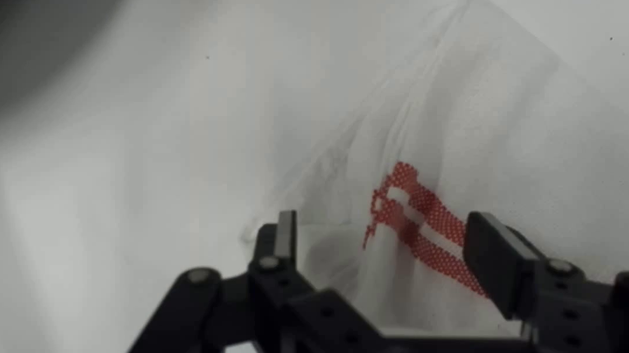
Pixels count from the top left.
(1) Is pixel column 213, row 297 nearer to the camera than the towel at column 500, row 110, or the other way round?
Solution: pixel column 213, row 297
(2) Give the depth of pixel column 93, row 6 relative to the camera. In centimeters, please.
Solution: 19.5 centimeters
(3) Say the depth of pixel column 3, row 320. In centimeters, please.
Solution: 21.2 centimeters
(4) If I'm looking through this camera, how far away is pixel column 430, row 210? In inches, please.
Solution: 7.6 inches
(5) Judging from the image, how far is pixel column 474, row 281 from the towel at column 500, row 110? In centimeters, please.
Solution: 7.6 centimeters
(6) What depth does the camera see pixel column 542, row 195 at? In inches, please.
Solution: 7.4 inches
